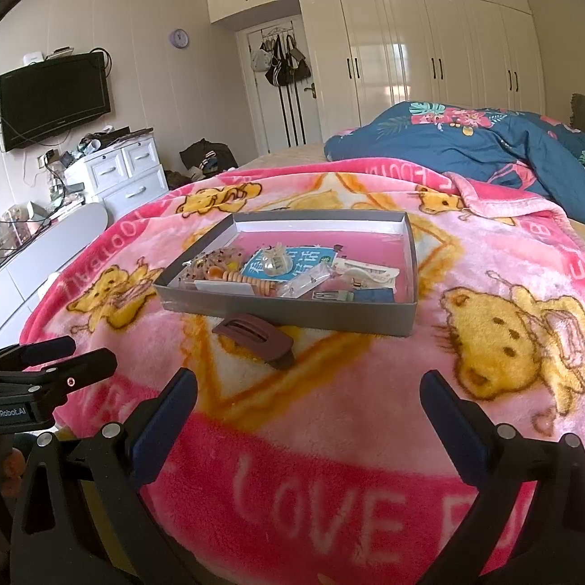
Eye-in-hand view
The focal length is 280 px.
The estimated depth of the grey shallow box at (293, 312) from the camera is 263 millimeters.
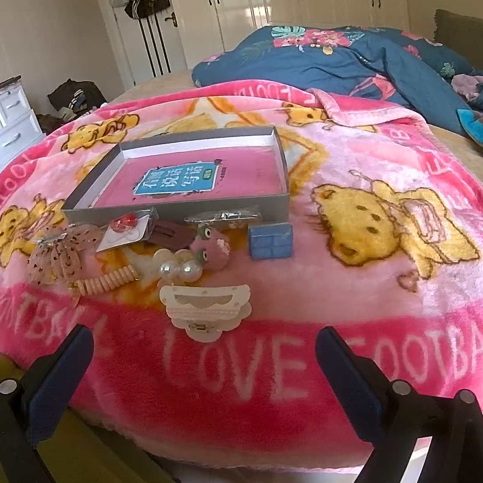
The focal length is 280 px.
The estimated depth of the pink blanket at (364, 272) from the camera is 233 millimeters.
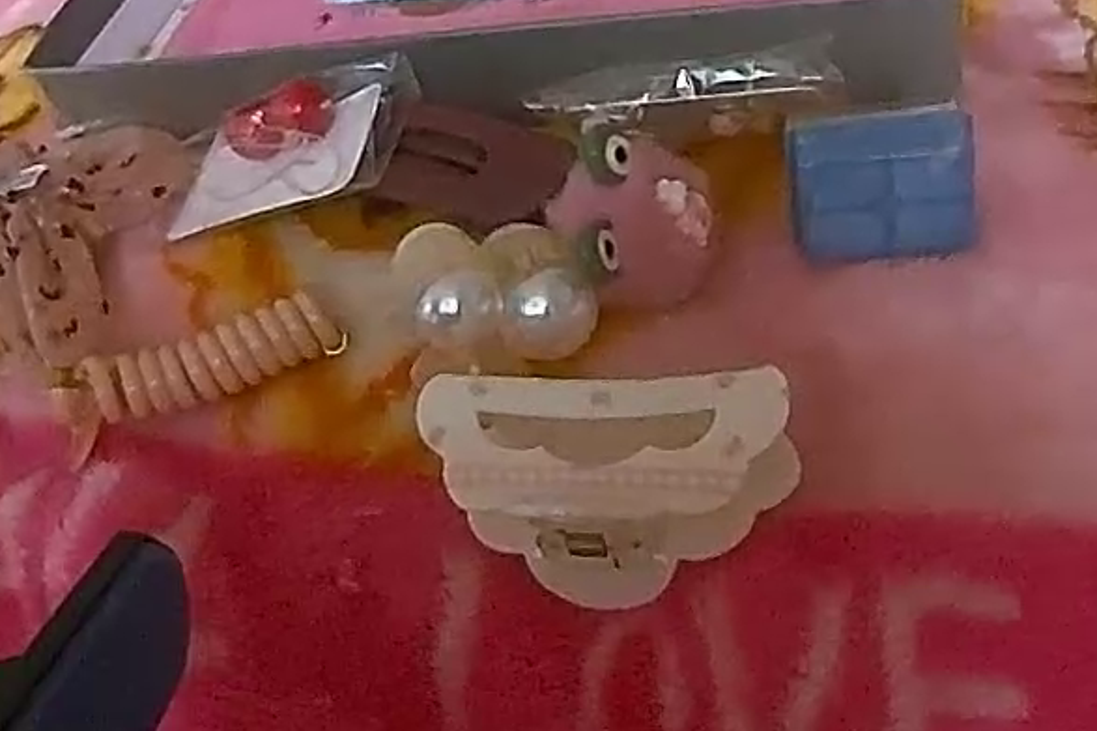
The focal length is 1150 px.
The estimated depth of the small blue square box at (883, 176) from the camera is 259 millimeters.
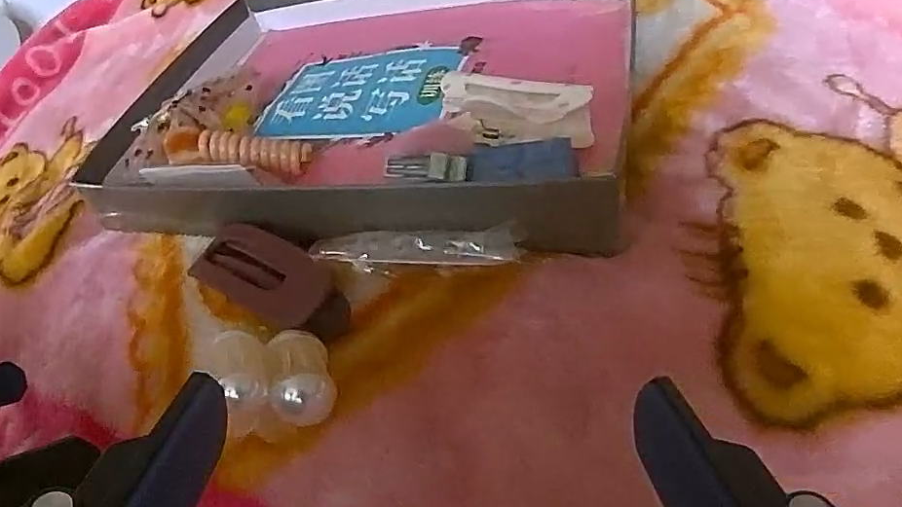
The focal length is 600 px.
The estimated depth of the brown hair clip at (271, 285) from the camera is 232 millimeters.
